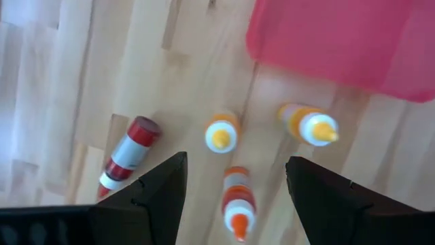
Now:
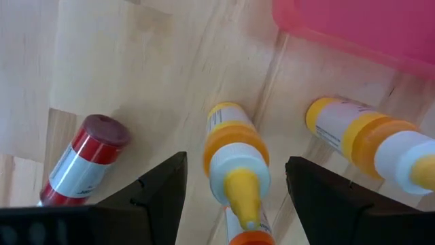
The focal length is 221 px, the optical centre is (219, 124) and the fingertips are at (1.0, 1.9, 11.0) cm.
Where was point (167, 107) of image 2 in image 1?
[186, 111]
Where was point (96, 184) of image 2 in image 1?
[139, 161]
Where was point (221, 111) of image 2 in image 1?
[220, 113]
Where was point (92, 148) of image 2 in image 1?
[139, 135]
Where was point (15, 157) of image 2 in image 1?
[88, 146]
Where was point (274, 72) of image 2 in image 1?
[253, 88]
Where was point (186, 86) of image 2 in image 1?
[198, 98]
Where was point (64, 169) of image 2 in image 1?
[121, 149]
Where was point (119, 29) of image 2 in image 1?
[157, 65]
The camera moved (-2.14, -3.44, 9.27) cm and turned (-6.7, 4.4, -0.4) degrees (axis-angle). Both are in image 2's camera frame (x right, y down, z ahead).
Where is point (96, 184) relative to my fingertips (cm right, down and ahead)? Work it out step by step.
Same point in image 1: (139, 161)
Lens distortion: small
Without the rotation = (139, 161) rotated by (6.7, -4.4, 0.4) degrees = (120, 135)
Disparity in y = 135 − 184 = -49 px
Pixels from centre = 135 − 124 = 11 px
Depth = (focal length × move down − pixels from centre × move ahead) ÷ disparity = (221 × (-3.44) − 11 × 9.27) ÷ (-49) = (-760.24 − 101.97) ÷ (-49) = -862.21 ÷ (-49) = 17.6 cm
Right of the camera = (x − centre x) × depth ÷ focal length = (96 − 219) × 17.6 ÷ 221 = -9.8 cm
Down from the camera = (y − centre y) × depth ÷ focal length = (184 − 124) × 17.6 ÷ 221 = 4.8 cm
From the fingertips = (right, down, depth) − fingertips = (-9.8, 4.8, 17.6) − (1.0, 1.9, 11.0) = (-10.8, 2.9, 6.6) cm
Is that point where the fingertips would close? no
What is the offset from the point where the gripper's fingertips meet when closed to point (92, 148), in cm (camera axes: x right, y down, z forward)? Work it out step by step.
Same point in image 1: (139, 135)
Lens distortion: small
Without the rotation = (139, 135) rotated by (6.7, -4.4, 0.4) degrees = (119, 108)
Disparity in y = 108 − 148 = -40 px
Pixels from centre = 108 − 124 = -16 px
Depth = (focal length × move down − pixels from centre × move ahead) ÷ disparity = (221 × (-3.44) − (-16) × 9.27) ÷ (-40) = (-760.24 − (-148.32)) ÷ (-40) = -611.92 ÷ (-40) = 15.3 cm
Right of the camera = (x − centre x) × depth ÷ focal length = (92 − 219) × 15.3 ÷ 221 = -8.8 cm
Down from the camera = (y − centre y) × depth ÷ focal length = (148 − 124) × 15.3 ÷ 221 = 1.7 cm
From the fingertips = (right, down, depth) − fingertips = (-8.8, 1.7, 15.3) − (1.0, 1.9, 11.0) = (-9.8, -0.2, 4.3) cm
Is that point where the fingertips would close? no
